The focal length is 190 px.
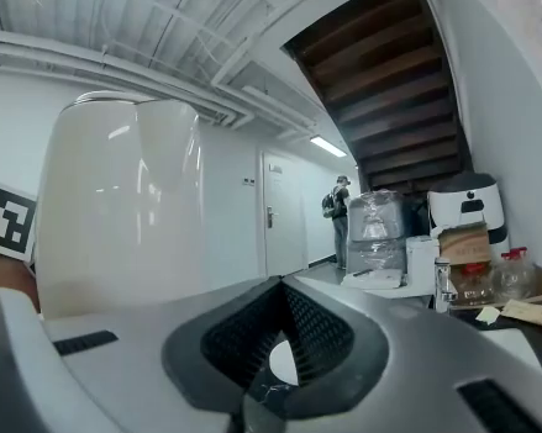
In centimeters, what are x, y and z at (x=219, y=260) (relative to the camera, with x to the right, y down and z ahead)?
(-65.6, 57.1, 234.8)

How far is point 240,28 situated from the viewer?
48.42 inches

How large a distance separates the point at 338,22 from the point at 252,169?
2174mm

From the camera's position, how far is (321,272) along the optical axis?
3.561 metres

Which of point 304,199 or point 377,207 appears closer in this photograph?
point 377,207

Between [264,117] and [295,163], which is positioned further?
[295,163]

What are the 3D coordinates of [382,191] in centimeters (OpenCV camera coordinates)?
(99.0, -20.0, 149.5)

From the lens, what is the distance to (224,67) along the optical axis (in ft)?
4.592

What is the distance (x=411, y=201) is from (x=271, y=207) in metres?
2.039

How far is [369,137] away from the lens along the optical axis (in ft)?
6.247

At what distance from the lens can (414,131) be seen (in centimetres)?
161.6

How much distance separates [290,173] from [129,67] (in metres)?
2.903

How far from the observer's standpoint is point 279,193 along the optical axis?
3.188m

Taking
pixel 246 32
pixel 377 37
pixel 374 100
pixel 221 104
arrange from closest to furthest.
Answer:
pixel 377 37 < pixel 246 32 < pixel 374 100 < pixel 221 104

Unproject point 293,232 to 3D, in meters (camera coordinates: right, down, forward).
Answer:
(0.401, 0.296, 3.387)

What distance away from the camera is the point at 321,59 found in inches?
55.48

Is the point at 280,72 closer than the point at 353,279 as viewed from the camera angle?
No

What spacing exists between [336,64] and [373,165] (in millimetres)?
1401

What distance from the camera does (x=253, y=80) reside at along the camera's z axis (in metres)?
1.934

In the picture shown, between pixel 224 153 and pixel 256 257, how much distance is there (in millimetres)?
1561

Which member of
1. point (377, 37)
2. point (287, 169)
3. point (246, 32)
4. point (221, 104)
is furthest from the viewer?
point (287, 169)

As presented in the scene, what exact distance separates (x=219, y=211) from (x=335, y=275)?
95.10 inches

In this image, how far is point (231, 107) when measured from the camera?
200.8cm
